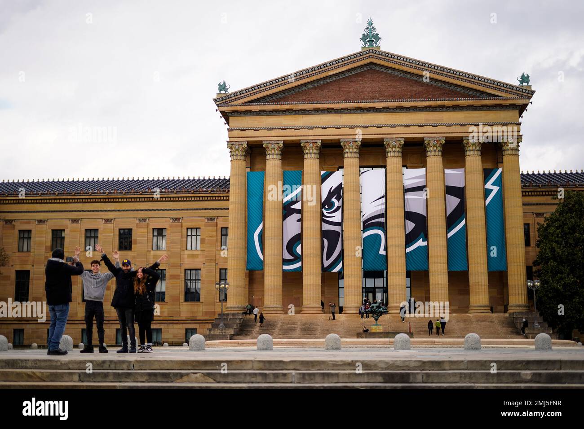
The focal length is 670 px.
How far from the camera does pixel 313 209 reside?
57.5 m

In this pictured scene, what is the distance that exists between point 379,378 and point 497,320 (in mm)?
40880

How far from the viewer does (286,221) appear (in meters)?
57.3

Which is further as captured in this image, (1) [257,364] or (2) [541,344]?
(2) [541,344]

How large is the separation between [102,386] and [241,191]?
44305 mm

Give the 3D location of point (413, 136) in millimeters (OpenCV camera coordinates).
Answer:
(10484, -6763, 57875)

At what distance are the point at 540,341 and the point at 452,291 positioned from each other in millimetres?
27691

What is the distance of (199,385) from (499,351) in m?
18.8

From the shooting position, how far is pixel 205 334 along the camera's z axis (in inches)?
2071

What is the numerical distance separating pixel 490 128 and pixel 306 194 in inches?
662

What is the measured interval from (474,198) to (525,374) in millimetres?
43323

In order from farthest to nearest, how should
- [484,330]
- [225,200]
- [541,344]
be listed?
[225,200], [484,330], [541,344]

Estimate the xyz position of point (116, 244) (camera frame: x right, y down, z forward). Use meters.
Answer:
(-17.65, 3.01, 67.50)

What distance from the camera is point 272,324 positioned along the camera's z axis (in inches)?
2095

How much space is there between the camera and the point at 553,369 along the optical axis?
51.5ft

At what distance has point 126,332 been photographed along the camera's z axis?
21.5 meters

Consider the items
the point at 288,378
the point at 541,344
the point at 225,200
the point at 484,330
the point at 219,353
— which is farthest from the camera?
the point at 225,200

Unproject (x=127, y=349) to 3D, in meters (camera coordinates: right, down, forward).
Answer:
(-5.13, 4.22, 20.92)

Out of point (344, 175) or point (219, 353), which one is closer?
point (219, 353)

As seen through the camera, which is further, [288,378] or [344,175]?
[344,175]

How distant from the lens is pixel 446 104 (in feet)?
189

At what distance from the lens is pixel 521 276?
5569 centimetres

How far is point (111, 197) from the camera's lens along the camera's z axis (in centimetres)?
6769
